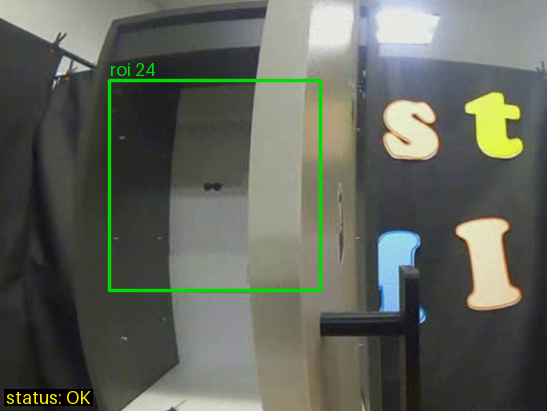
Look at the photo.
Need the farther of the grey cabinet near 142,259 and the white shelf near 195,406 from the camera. the grey cabinet
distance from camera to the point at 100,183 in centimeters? roughly 20.0 cm
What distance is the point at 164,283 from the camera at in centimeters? roughly 26.5 cm
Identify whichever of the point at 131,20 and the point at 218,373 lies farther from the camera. the point at 218,373
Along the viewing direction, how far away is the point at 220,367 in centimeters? roughly 25.3 cm
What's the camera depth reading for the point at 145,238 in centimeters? roughly 24.6 cm
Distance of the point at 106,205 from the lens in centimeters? roughly 20.5 cm
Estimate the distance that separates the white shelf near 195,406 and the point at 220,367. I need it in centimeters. roughly 6.0 cm
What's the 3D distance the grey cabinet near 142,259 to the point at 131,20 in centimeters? roughly 15.5 cm
